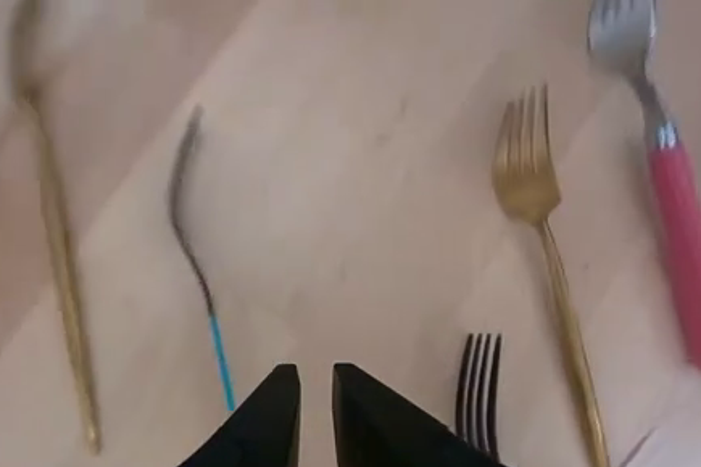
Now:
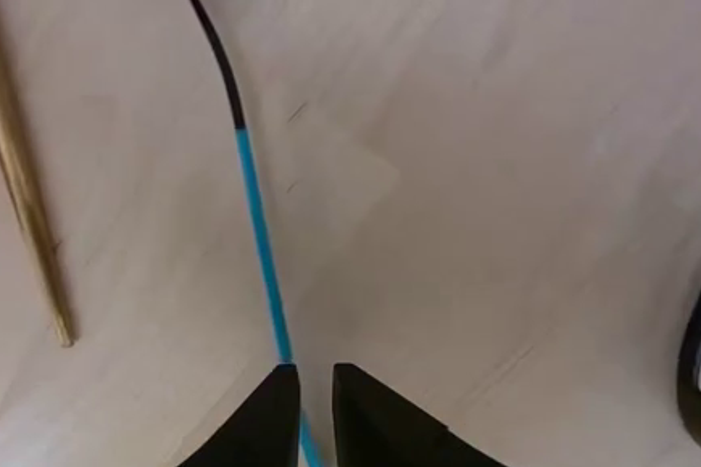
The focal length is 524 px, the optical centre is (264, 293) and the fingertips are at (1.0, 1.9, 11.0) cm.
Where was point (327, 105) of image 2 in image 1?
[261, 301]
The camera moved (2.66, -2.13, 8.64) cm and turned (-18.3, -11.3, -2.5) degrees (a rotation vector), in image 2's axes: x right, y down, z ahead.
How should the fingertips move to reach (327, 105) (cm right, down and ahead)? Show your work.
Same point in image 1: (261, 301)
Lens distortion: small
Corrected for the turn = (261, 301) rotated by (18.3, 11.3, 2.5) degrees = (372, 129)
Shift in x = 372 - 327 = 45 px
Pixels from centre = 372 - 264 = 108 px
Depth = (focal length * move right - pixels from centre * move ahead) / shift = (524 * 2.66 - 108 * 8.64) / 45 = (1393.84 - 933.12) / 45 = 460.72 / 45 = 10.2 cm
Right of the camera = (x - centre x) * depth / focal length = (327 - 264) * 10.2 / 524 = 1.2 cm
Down from the camera = (y - centre y) * depth / focal length = (105 - 293) * 10.2 / 524 = -3.7 cm
Offset = (right, down, depth) - fingertips = (1.2, -3.7, 10.2) - (1.0, 1.9, 11.0) = (0.2, -5.6, -0.8) cm
If I closed now, would that point be between the fingertips? no
